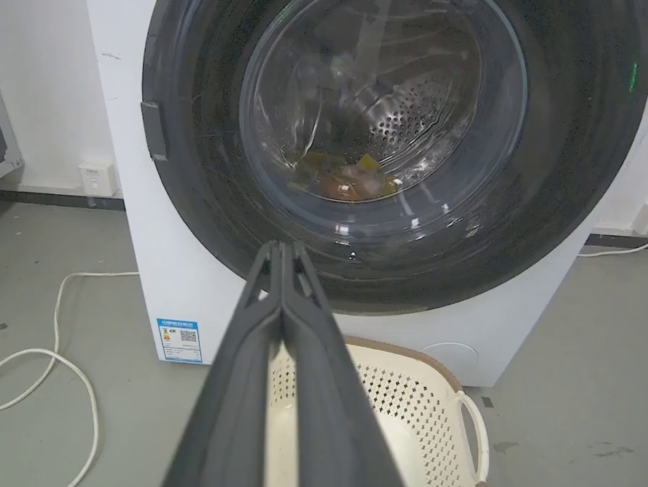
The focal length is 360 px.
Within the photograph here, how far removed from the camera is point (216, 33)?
1.062ft

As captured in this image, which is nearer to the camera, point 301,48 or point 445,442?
point 301,48

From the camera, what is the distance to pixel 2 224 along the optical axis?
0.964 m

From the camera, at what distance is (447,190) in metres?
0.468

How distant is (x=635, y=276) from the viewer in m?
1.053

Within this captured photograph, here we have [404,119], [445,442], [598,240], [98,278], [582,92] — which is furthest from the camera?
[598,240]

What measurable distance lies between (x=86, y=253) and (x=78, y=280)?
11.0 cm

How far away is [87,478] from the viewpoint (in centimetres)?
49.1

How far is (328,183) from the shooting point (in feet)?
1.554

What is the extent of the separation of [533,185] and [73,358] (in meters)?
0.803

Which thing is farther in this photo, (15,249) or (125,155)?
(15,249)

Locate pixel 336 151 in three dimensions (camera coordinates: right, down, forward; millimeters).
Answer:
(15, -117, 455)

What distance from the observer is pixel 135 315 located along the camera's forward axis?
74.5cm

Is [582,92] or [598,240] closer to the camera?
[582,92]

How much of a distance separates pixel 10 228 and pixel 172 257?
855 millimetres

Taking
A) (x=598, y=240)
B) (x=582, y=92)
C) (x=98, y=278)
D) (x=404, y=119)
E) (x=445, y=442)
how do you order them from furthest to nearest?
(x=598, y=240)
(x=98, y=278)
(x=445, y=442)
(x=404, y=119)
(x=582, y=92)

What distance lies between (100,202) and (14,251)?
0.273 meters

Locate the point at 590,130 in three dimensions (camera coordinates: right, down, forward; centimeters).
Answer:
(26.2, -11.2, 36.6)

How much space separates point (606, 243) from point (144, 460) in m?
1.327

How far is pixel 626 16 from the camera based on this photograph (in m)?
0.302

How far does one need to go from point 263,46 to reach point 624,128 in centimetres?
36.3

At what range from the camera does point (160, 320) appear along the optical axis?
1.865 ft

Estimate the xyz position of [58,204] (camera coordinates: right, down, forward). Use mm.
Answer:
(-863, -126, 1066)
